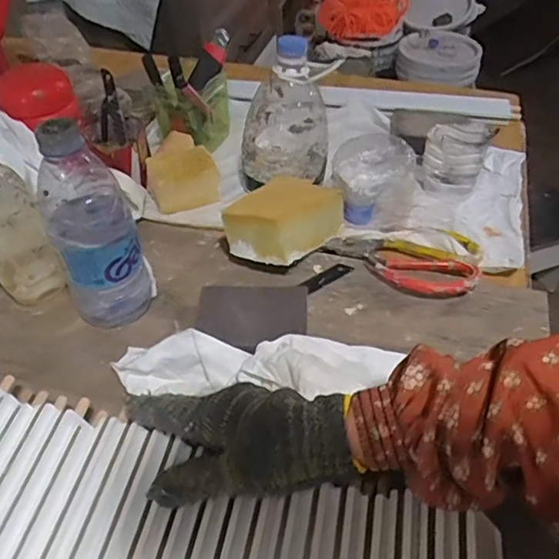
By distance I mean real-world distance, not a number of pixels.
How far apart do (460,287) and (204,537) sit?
0.314 meters

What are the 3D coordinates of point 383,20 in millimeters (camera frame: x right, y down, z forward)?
(352, -874, 1868)

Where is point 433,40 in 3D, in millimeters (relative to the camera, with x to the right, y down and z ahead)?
(525, -813, 1884)

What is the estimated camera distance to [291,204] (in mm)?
536

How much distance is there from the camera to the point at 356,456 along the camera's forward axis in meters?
0.334

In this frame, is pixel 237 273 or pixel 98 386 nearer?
pixel 98 386

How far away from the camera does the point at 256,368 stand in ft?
1.425

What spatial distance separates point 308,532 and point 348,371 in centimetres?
13.6

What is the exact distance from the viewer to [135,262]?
478mm

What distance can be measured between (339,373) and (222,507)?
0.462 feet

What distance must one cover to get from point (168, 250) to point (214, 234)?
0.175 feet

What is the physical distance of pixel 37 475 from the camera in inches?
15.09

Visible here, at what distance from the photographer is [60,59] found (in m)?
0.767

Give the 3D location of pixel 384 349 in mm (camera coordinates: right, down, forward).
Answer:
(92, 61, 487)

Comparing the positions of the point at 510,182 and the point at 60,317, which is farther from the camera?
the point at 510,182

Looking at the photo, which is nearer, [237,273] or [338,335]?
[338,335]

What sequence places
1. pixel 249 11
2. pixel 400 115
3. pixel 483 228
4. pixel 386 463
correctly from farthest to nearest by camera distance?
pixel 249 11 > pixel 400 115 > pixel 483 228 > pixel 386 463

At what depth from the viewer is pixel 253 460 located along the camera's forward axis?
1.068 feet

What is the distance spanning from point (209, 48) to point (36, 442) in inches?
20.01

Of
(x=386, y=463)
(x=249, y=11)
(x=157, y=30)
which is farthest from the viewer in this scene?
(x=249, y=11)

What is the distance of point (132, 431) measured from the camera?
1.293 ft

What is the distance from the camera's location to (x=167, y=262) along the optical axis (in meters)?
0.570

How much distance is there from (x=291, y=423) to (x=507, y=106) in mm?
625
